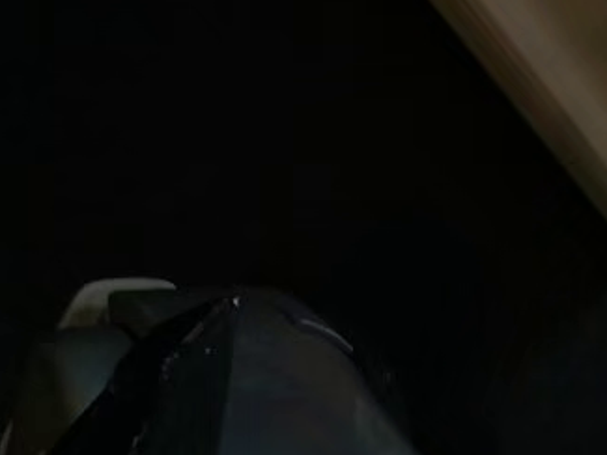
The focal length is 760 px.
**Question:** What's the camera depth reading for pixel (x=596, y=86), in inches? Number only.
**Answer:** 22.5

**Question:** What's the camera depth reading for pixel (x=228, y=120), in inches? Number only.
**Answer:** 21.2

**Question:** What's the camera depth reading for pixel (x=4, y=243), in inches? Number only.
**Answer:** 18.5

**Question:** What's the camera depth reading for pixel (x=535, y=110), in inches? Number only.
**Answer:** 23.1

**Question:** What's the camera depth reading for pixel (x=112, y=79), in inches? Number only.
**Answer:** 20.1

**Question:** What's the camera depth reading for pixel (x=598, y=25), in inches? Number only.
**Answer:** 21.0

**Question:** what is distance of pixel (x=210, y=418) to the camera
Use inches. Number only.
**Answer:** 4.0

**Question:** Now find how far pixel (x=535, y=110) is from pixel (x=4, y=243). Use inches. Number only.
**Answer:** 15.2

